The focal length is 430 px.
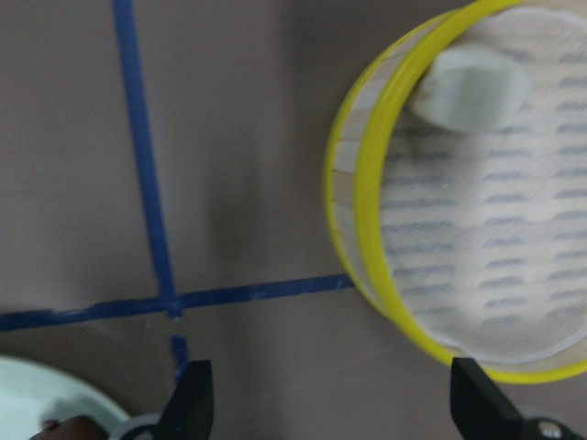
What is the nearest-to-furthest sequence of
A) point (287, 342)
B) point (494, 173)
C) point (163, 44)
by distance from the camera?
point (163, 44) < point (494, 173) < point (287, 342)

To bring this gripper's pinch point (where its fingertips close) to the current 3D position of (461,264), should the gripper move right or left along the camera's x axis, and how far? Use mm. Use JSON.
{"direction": "right", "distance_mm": 87}

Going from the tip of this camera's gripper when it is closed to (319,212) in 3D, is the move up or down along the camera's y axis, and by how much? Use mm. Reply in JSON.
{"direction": "up", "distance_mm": 63}

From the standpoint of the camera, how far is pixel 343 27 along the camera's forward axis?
25.1cm

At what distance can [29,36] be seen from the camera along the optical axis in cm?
21.3

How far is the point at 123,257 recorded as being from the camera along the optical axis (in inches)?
9.51

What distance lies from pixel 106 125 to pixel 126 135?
1.1cm

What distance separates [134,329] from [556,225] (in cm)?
26.5

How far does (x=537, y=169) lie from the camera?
0.841ft

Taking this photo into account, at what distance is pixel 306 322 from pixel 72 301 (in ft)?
0.455

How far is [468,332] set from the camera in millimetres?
259

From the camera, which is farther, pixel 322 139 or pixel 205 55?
pixel 322 139

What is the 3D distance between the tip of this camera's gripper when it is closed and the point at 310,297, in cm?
11.3

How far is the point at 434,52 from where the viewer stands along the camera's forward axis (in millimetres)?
198

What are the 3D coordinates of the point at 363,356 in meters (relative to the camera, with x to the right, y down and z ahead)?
(0.046, 0.092, 0.290)

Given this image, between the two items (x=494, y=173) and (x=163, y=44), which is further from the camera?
(x=494, y=173)

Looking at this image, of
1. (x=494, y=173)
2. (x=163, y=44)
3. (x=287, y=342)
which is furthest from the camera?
(x=287, y=342)

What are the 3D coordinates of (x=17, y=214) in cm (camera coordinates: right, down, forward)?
(-14.7, -0.4, 22.5)

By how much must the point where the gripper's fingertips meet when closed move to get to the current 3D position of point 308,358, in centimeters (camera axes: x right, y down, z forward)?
(-0.4, 3.3, 12.0)

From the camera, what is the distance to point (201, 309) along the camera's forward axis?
0.257 metres

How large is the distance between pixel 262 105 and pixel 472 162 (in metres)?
0.126

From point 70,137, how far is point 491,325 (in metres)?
0.266

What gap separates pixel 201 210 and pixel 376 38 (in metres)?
0.147

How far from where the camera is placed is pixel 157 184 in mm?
239

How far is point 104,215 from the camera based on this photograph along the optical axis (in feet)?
0.772

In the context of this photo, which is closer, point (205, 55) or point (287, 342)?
point (205, 55)

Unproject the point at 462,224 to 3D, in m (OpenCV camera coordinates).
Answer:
(0.099, 0.001, 0.252)
